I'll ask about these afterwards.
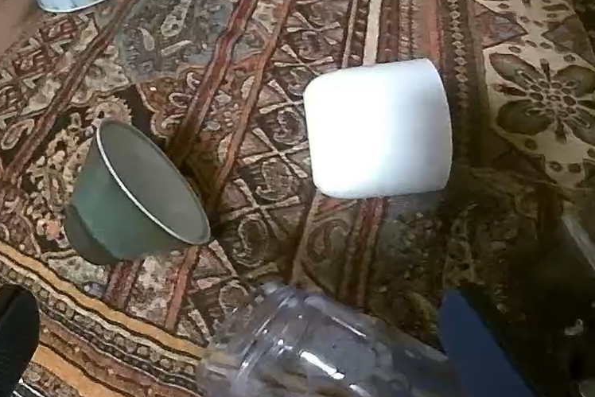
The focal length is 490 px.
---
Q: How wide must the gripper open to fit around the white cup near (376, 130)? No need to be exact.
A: 7 cm wide.
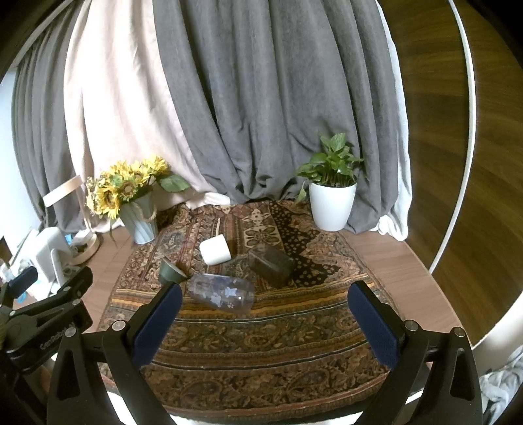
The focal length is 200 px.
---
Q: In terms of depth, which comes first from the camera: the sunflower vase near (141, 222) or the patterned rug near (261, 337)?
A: That's the patterned rug.
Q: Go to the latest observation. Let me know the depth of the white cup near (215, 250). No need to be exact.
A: That's 47 cm.
